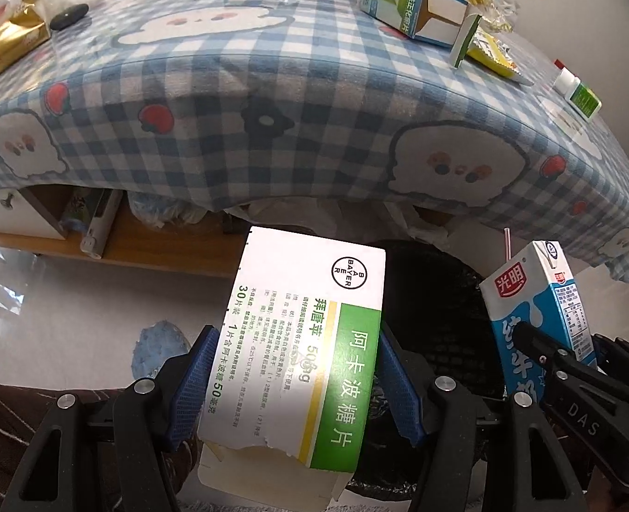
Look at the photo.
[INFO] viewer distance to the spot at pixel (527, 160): 14.9 centimetres
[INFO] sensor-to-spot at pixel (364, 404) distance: 9.2 centimetres
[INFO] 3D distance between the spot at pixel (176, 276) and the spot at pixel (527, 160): 56.3 centimetres
